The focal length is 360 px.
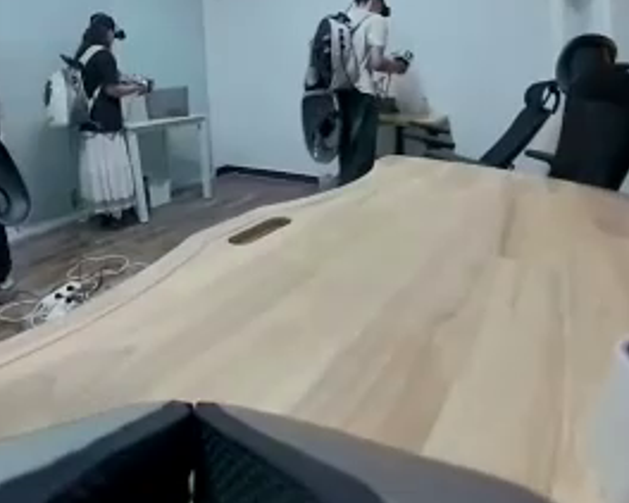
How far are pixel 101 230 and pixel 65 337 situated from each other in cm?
258.2

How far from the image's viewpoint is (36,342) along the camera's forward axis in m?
0.24

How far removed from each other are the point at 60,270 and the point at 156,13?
2.56 metres

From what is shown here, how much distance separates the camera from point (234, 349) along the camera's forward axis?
269 millimetres

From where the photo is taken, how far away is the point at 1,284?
4.733 feet

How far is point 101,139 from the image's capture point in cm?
214.7

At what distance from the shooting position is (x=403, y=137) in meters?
2.81

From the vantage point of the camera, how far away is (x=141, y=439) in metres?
0.08

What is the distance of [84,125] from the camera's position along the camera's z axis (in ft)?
6.72

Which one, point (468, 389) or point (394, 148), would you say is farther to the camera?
point (394, 148)

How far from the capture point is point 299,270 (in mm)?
395

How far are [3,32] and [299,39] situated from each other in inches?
98.92

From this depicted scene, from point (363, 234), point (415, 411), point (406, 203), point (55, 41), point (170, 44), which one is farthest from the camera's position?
point (170, 44)

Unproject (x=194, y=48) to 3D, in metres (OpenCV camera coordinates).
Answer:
(-1.128, -2.096, 3.200)

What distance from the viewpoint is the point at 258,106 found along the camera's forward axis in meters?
3.44

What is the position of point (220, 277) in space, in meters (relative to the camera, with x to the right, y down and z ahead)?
(-0.097, 0.029, 0.368)

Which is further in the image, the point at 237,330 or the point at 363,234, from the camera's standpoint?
the point at 363,234

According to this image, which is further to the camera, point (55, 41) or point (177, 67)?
point (177, 67)

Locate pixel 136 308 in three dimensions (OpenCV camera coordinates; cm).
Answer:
(-15.9, 5.6, 30.0)

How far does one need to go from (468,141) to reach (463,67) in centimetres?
56.3

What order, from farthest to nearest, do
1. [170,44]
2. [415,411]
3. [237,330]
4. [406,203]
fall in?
[170,44], [406,203], [237,330], [415,411]

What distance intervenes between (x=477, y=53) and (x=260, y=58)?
1930 mm

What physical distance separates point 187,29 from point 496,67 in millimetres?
2805
